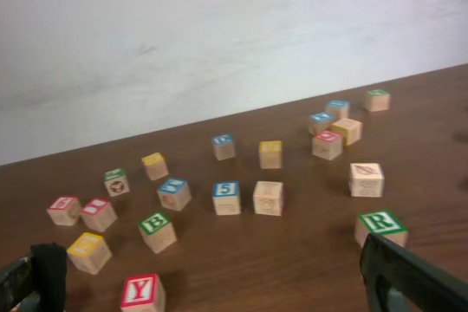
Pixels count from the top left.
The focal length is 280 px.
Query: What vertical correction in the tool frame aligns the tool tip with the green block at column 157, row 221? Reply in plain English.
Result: The gripper's vertical error to the green block at column 157, row 221, expressed in its own frame, is 13.8 cm down.
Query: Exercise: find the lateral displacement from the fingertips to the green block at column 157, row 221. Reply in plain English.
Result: The TCP must translate sideways to align with the green block at column 157, row 221, by 5.5 cm left.
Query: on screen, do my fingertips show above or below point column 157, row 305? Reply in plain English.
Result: In the shot, the fingertips are above point column 157, row 305.
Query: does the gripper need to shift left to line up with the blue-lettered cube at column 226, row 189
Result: Nope
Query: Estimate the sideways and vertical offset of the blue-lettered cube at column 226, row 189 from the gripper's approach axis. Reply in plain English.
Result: To line the gripper up with the blue-lettered cube at column 226, row 189 in its own frame, it should move 2.7 cm right and 11.9 cm down.
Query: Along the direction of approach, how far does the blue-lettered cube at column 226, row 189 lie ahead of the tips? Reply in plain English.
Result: The axial distance from the jaws to the blue-lettered cube at column 226, row 189 is 22.6 cm.
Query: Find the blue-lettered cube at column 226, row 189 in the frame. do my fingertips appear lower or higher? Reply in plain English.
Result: The fingertips are lower in the frame.
